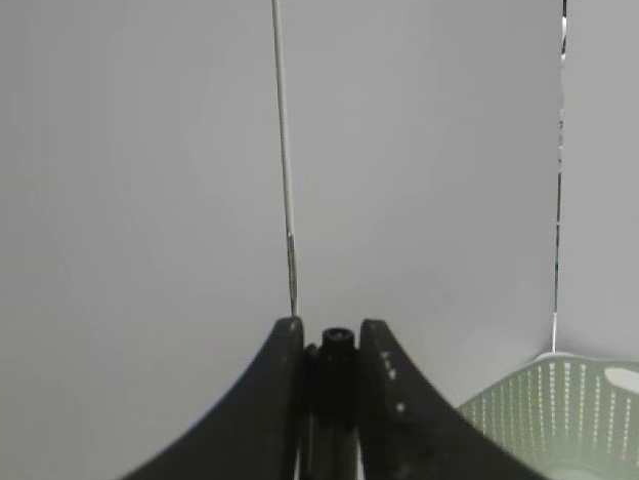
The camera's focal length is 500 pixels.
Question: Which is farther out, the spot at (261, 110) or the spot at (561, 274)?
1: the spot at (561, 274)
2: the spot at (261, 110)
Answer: 1: the spot at (561, 274)

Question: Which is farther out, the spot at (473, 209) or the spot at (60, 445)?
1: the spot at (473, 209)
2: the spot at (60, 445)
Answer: 1: the spot at (473, 209)

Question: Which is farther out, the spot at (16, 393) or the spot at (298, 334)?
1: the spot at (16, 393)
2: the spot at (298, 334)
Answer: 1: the spot at (16, 393)

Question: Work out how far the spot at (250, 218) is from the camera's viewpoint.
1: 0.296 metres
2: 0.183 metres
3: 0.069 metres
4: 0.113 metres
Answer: 1: 0.296 metres

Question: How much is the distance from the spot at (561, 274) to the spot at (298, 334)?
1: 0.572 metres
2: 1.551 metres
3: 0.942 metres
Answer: 1: 0.572 metres

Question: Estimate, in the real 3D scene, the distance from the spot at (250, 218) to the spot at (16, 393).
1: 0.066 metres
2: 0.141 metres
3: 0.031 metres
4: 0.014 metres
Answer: 2: 0.141 metres

